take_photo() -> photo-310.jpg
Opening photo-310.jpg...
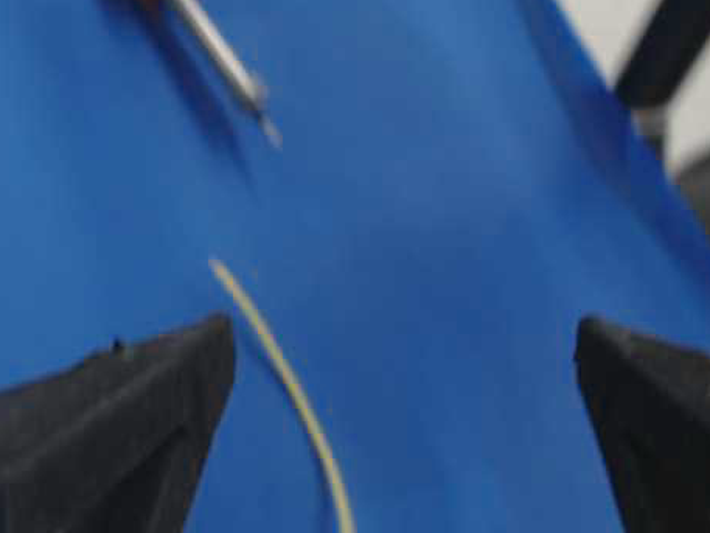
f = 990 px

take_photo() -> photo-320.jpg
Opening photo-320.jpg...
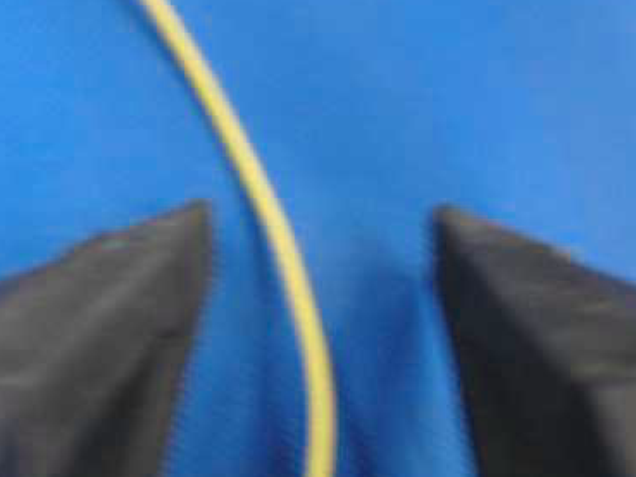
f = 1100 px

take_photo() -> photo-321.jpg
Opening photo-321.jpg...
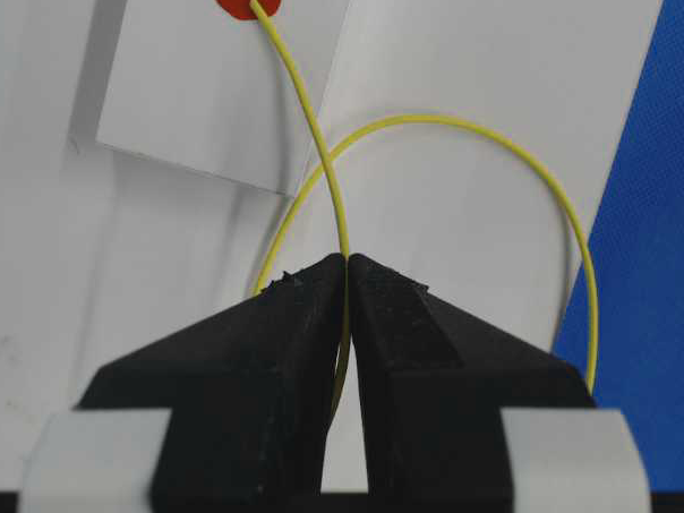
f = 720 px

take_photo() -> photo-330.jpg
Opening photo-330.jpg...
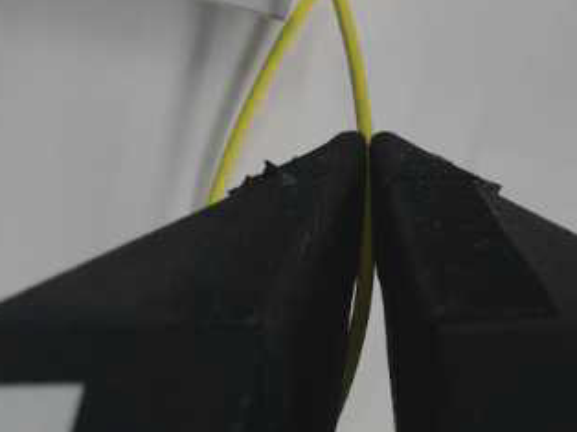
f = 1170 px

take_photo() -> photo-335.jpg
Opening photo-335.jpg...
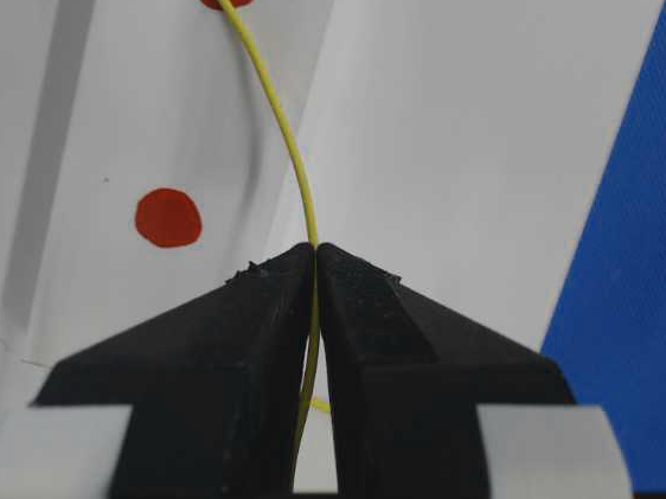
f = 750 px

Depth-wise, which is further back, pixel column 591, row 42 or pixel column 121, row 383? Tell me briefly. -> My answer is pixel column 591, row 42.
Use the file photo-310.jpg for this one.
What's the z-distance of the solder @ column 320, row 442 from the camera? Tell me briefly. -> Looks like 29.5 centimetres.
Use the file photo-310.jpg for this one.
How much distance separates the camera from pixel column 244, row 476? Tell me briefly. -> Roughly 28.6 centimetres.
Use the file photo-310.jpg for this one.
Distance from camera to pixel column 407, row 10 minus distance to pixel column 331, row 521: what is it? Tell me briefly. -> It's 15.6 centimetres farther away.
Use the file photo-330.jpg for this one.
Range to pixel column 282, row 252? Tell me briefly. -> I'd say 9.7 centimetres.
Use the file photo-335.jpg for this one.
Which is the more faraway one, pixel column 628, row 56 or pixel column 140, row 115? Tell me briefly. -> The more distant is pixel column 628, row 56.
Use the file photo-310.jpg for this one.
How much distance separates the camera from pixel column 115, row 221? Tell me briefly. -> 33.6 centimetres, roughly.
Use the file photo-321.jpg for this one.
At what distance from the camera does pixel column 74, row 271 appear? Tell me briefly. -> 21.0 centimetres from the camera.
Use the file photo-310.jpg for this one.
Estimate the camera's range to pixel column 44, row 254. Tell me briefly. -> About 32.3 centimetres.
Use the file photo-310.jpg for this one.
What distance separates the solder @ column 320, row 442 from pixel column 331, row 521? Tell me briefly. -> They're about 2.4 centimetres apart.
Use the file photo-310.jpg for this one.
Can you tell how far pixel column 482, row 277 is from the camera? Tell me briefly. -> 35.3 centimetres, roughly.
